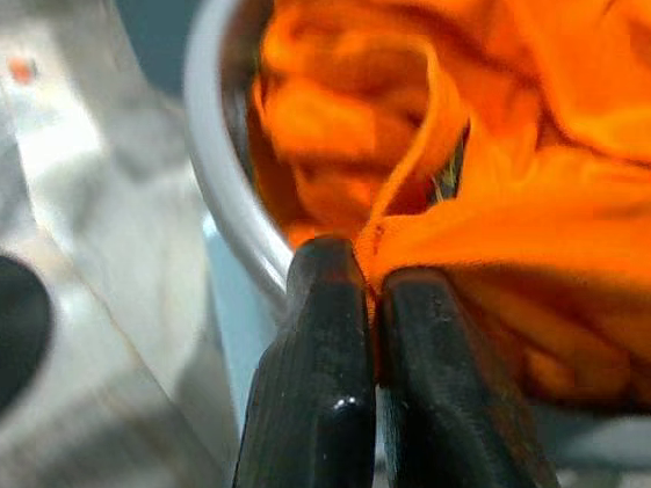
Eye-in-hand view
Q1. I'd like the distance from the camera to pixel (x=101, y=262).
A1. That's 73.0 centimeters.

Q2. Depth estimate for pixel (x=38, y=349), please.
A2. That's 64.5 centimeters.

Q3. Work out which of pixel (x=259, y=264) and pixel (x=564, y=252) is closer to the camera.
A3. Pixel (x=564, y=252) is closer.

